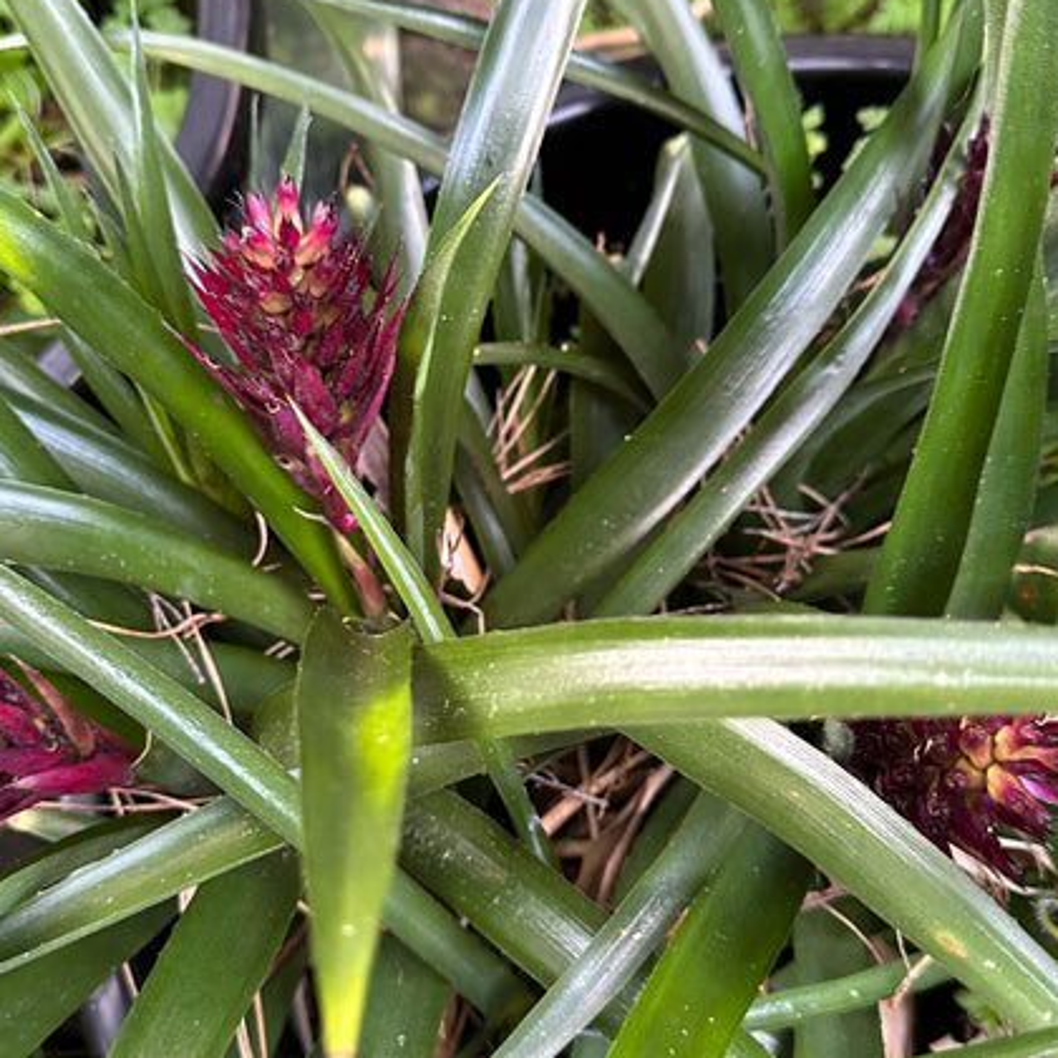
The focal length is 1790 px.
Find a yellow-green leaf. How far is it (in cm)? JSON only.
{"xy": [348, 822], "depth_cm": 44.8}
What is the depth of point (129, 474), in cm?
70.2
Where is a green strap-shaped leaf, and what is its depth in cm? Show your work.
Pixel: (731, 369)
Endpoints: (525, 620), (953, 31)
Apparent size = √((953 − 525)² + (620 − 31)²) = 728 px
True size ≈ 27.1 cm
Depth = focal length × true size ÷ apparent size = 1790 × 27.1 ÷ 728 = 66.6 cm
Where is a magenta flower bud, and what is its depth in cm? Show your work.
Pixel: (301, 333)
Endpoints: (280, 182), (346, 532)
Apparent size = √((346 − 280)² + (532 − 182)²) = 356 px
True size ≈ 11.3 cm
Depth = focal length × true size ÷ apparent size = 1790 × 11.3 ÷ 356 = 56.8 cm
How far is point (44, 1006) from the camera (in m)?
0.637
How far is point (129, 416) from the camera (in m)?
0.763
